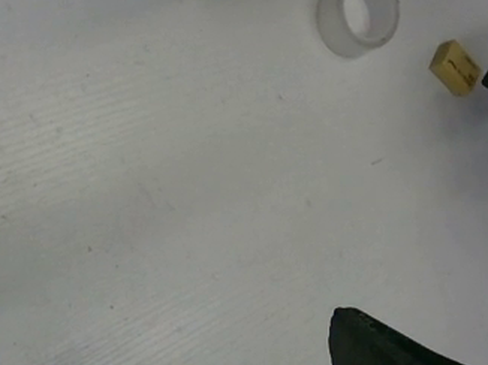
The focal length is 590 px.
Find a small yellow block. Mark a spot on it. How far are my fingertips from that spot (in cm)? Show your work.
Where the fingertips would meet: at (153, 319), depth: about 14.9 cm
Small yellow block: at (452, 66), depth: about 38.8 cm
Ahead = object depth - fingertip depth = 38.8 - 14.9 = 23.9 cm
Right of the fingertips: about 19.1 cm
Down from the fingertips: about -14.2 cm
Total distance = sqrt(ahead^2 + right^2 + down^2) = sqrt(23.9^2 + 19.1^2 + (-14.2)^2) = 33.7 cm
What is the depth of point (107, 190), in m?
0.292
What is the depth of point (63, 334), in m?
0.281
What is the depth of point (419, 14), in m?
0.390
